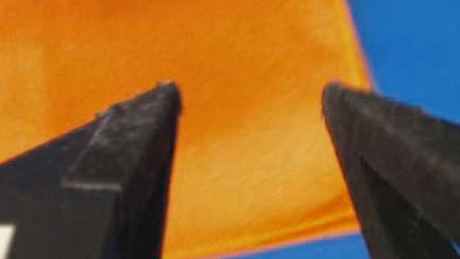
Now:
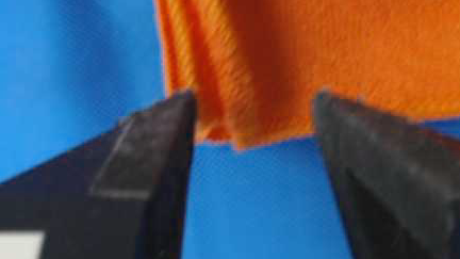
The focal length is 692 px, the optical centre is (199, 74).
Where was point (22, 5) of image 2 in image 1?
out of view
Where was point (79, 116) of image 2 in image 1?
out of view
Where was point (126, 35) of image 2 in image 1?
out of view
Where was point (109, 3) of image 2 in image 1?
out of view
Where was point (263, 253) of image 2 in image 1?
out of view
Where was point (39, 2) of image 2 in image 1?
out of view
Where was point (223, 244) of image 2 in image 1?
out of view
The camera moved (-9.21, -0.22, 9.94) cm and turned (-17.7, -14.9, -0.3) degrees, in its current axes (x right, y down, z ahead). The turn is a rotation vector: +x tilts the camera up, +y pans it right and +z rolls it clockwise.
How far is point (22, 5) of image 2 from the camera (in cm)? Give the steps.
In image 1: out of view, so can't triangulate
Depth ≈ 21.4 cm
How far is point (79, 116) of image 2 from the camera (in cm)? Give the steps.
In image 1: out of view, so can't triangulate
Depth ≈ 21.1 cm
